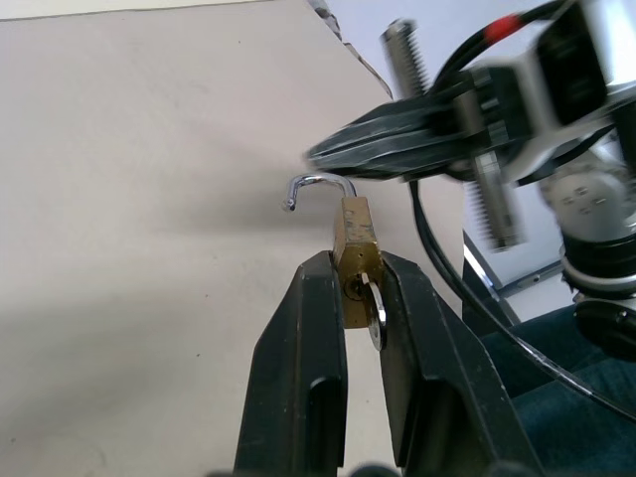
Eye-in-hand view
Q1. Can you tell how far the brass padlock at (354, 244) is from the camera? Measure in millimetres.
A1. about 87 millimetres

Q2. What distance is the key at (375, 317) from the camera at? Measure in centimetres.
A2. about 8.1 centimetres

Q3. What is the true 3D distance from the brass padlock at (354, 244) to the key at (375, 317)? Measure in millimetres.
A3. about 17 millimetres

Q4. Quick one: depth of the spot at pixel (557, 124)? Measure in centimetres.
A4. about 15.3 centimetres

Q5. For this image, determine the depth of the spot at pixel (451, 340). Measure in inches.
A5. about 2.6 inches

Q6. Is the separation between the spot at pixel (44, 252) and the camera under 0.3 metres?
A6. yes

